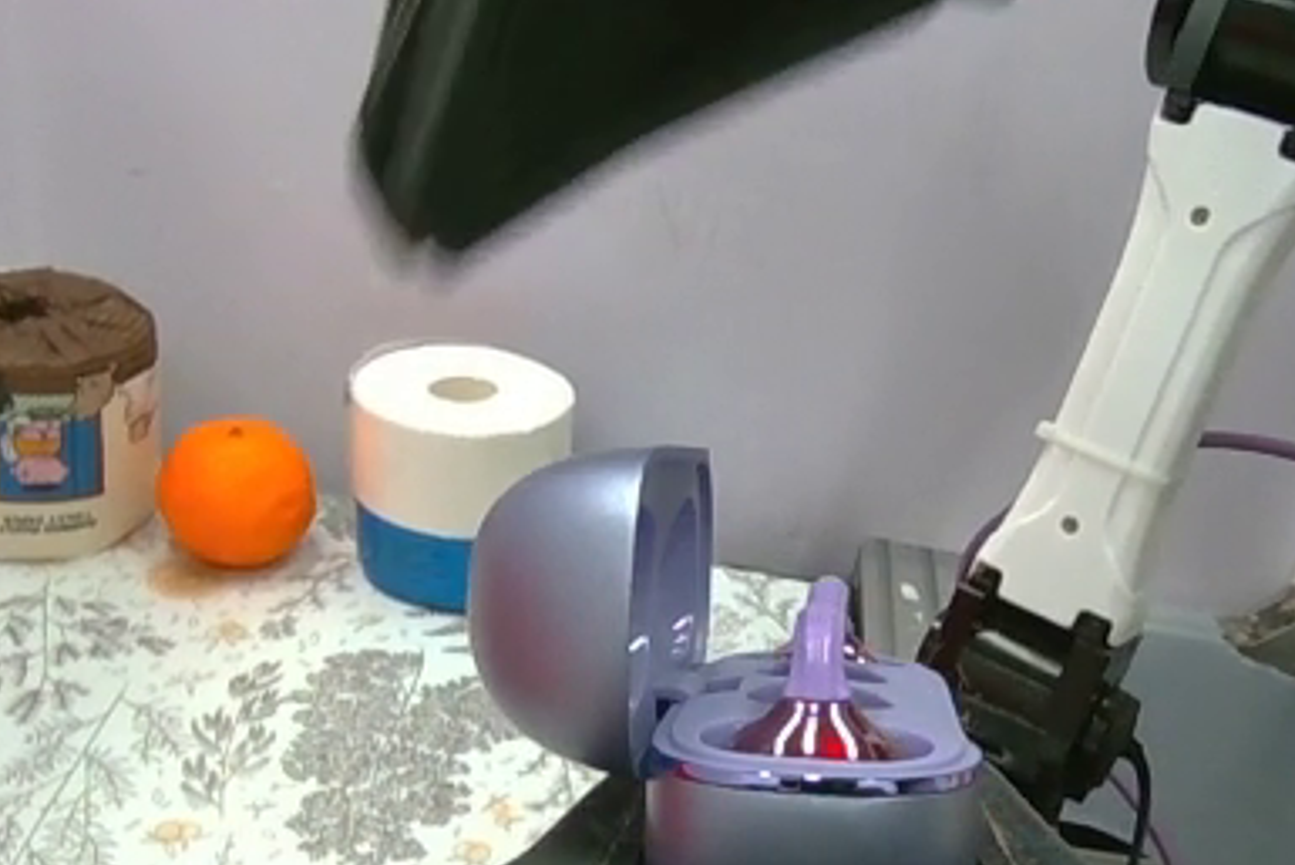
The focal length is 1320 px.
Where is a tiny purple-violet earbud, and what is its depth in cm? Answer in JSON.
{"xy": [825, 647], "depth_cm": 11.6}
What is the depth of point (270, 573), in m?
0.690
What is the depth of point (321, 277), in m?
0.753
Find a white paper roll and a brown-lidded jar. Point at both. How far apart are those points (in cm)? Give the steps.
White paper roll: pixel (465, 469), depth ≈ 65.0 cm
Brown-lidded jar: pixel (18, 405), depth ≈ 60.8 cm
Gap across the image ≈ 20.0 cm
Depth gap = 65.0 - 60.8 = 4.2 cm
Total distance = sqrt(gap across the image^2 + depth gap^2) = sqrt(20.0^2 + 4.2^2) = 20.4 cm
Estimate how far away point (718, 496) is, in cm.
82.3
